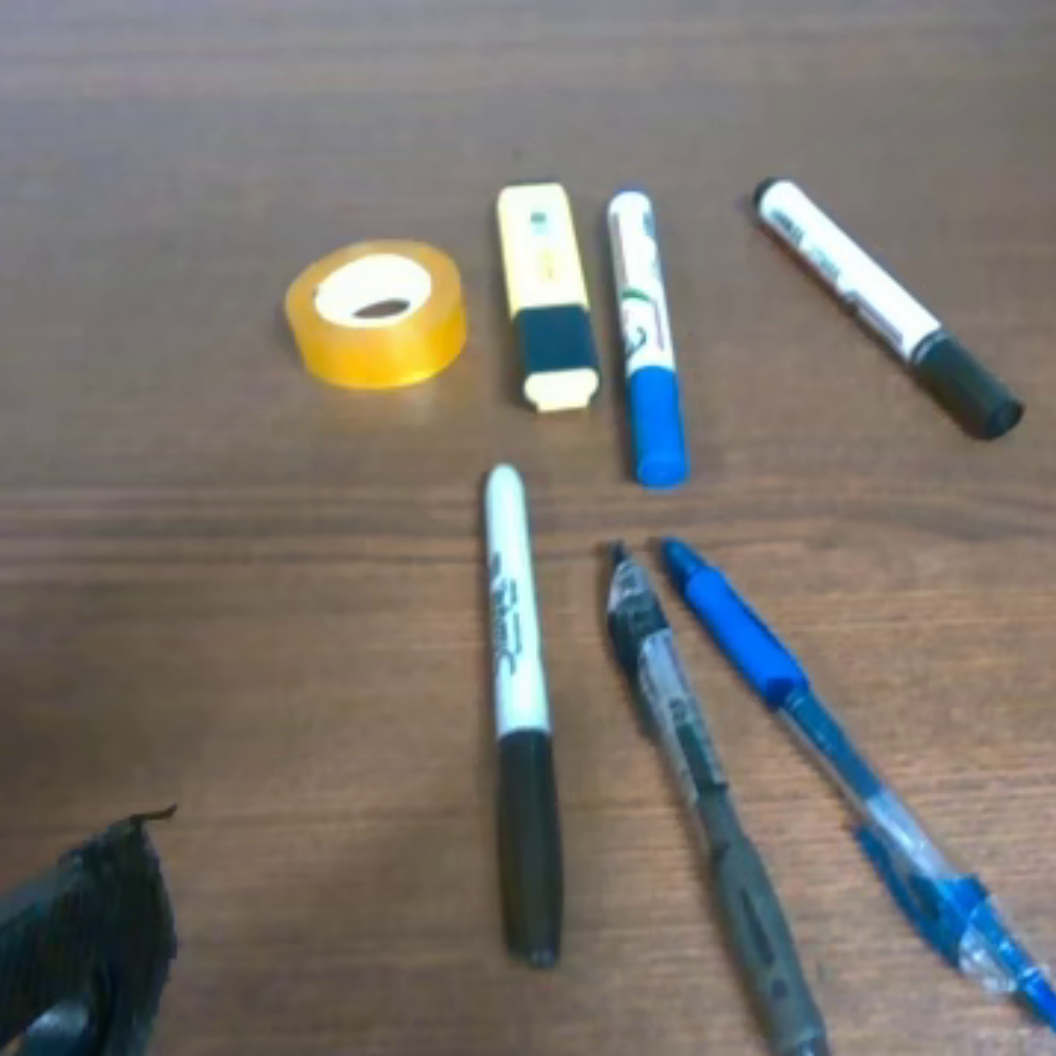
gripper aperture needed for the roll at pixel (376, 299)? No need to be exact. -> 53mm.
How far is the black cap at pixel (948, 370) from me, looking through this camera? No need to be exact. -> 298mm.
For the blue pen at pixel (948, 904) and the yellow highlighter at pixel (547, 293), whose distance to the camera is larger? -> The yellow highlighter.
